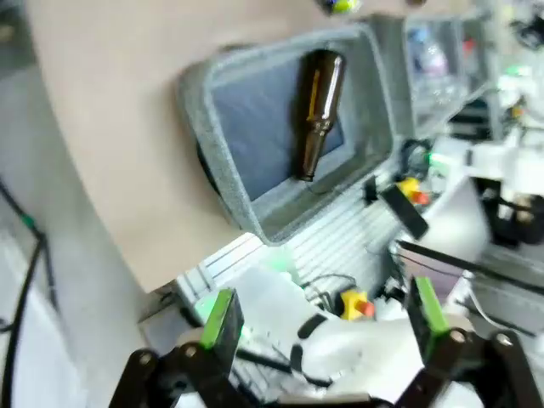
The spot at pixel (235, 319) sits 5.1 inches from the camera.
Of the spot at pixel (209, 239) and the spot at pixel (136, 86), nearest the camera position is the spot at pixel (136, 86).
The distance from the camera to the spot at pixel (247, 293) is 23.5 inches.
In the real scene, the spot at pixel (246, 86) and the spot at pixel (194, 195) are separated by 6.2 inches, point to point.
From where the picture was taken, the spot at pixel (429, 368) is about 3.0 inches away.
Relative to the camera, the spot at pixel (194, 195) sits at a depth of 15.1 inches.
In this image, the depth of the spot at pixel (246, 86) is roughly 15.0 inches.
